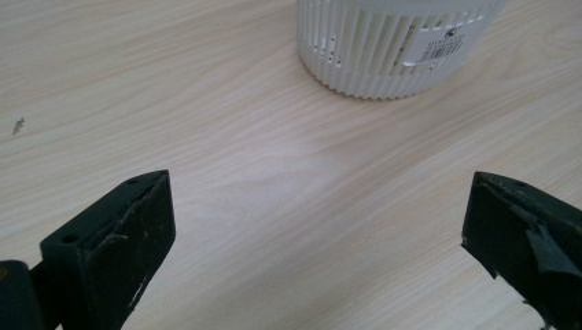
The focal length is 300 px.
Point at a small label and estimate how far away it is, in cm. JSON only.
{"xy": [437, 43], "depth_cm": 19.8}
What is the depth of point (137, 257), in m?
0.071
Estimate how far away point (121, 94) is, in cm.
25.2
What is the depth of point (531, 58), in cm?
28.1
